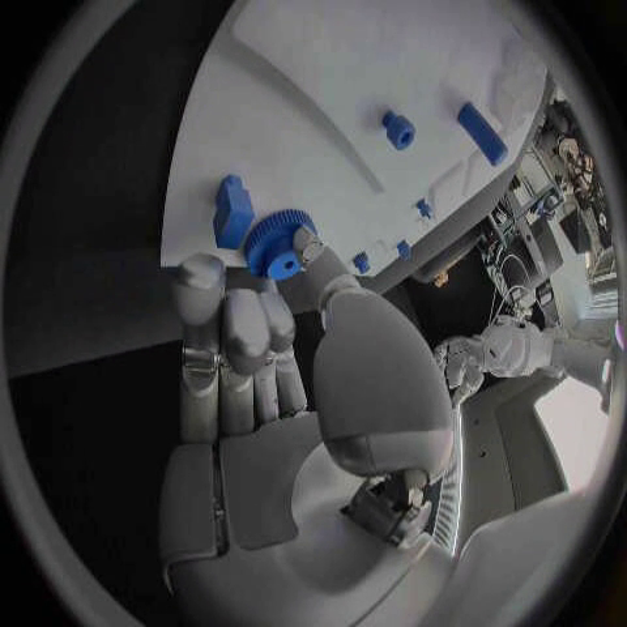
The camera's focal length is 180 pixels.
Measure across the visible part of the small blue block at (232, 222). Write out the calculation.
Actual size ≈ 3.1 cm
Opposite edges: (230, 248), (238, 177)
Size in pixels = √((238 − 230)² + (248 − 177)²) = 71 px
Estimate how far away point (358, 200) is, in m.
0.137
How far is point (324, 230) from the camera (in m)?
0.157
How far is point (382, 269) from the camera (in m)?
0.375
